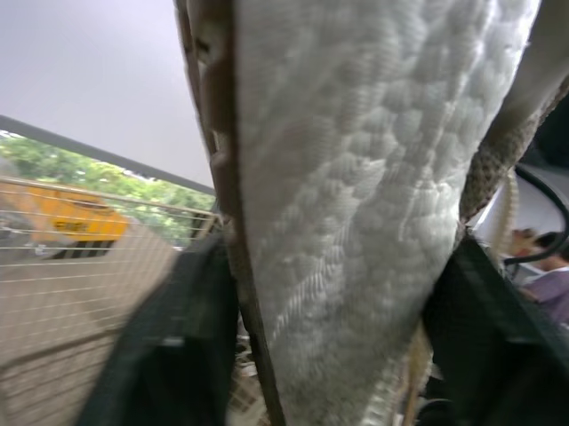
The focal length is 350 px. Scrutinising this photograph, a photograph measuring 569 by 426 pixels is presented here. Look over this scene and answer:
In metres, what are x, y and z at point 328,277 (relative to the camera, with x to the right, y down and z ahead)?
(0.008, 0.012, 0.065)

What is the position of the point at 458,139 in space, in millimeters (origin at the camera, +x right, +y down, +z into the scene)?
(30, -13, 61)

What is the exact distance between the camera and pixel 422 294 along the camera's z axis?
7.2cm

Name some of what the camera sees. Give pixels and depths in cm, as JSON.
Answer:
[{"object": "white sole", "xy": [356, 177], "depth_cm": 5.9}]

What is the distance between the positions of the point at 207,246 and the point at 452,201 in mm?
50

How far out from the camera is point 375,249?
0.065m

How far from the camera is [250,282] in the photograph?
0.065m

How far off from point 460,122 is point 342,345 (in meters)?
0.049

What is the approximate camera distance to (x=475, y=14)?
5.5 centimetres

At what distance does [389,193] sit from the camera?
6.1 centimetres

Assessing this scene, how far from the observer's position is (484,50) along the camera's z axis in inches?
2.25

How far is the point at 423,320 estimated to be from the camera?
79mm

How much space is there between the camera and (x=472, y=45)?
0.183 feet
